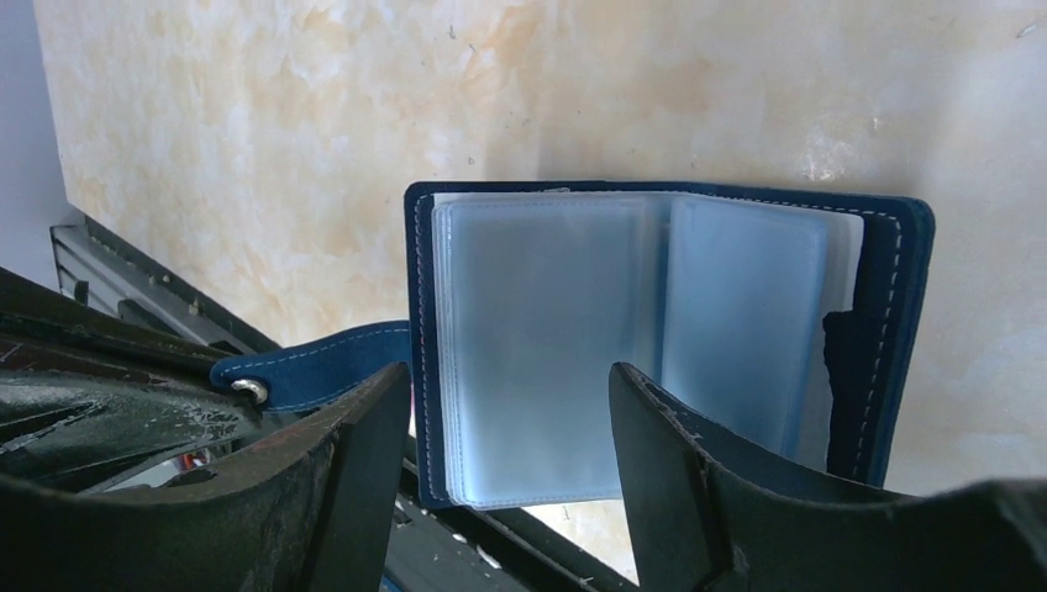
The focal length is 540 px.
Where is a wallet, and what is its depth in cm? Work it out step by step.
Location: (743, 289)
Opposite edges: (411, 345), (911, 345)
Span in the image = 911 - 411 = 500 px
Real span: about 12.0 cm
Depth = focal length * real span / span in the image = 540 * 12.0 / 500 = 13.0 cm
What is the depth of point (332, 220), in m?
0.262
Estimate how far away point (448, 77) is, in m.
0.199
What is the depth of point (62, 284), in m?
0.592
